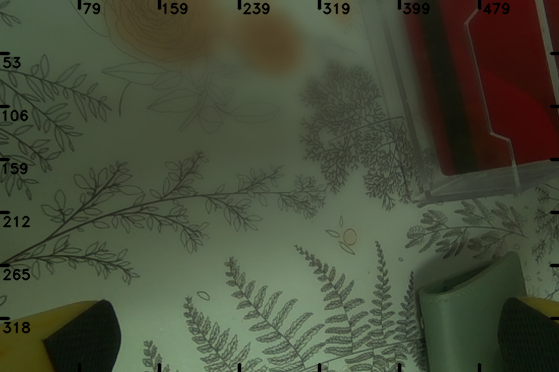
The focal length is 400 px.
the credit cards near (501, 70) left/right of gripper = right
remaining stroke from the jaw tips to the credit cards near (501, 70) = 4.1 inches
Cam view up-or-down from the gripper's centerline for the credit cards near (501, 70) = up
